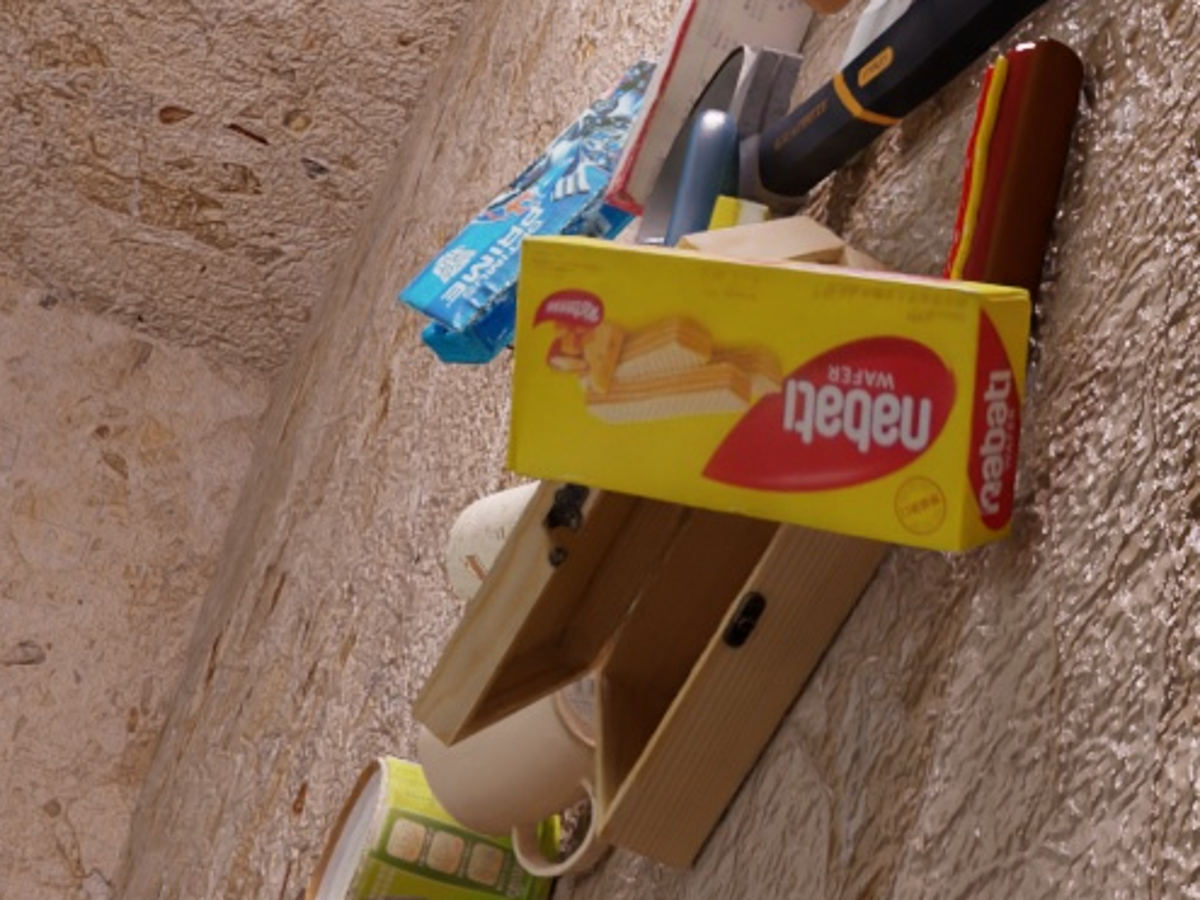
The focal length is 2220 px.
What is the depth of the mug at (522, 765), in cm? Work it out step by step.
Endpoints: (564, 686), (562, 878)
Real size ≈ 9.4 cm
Apparent size = √((564 - 562)² + (878 - 686)²) = 192 px
Distance from the camera = focal length · real size / apparent size = 2220 · 9.4 / 192 = 108.7 cm
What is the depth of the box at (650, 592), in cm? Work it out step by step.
Endpoints: (840, 237), (469, 828)
Real size ≈ 29.8 cm
Apparent size = √((840 - 469)² + (828 - 237)²) = 698 px
Distance from the camera = focal length · real size / apparent size = 2220 · 29.8 / 698 = 94.8 cm
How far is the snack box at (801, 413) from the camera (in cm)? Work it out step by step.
Endpoints: (513, 364), (1023, 424)
Real size ≈ 18.8 cm
Apparent size = √((1023 - 513)² + (424 - 364)²) = 514 px
Distance from the camera = focal length · real size / apparent size = 2220 · 18.8 / 514 = 81.2 cm
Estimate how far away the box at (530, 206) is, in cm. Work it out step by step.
Endpoints: (404, 307), (654, 65)
Real size ≈ 22.4 cm
Apparent size = √((654 - 404)² + (307 - 65)²) = 348 px
Distance from the camera = focal length · real size / apparent size = 2220 · 22.4 / 348 = 142.9 cm
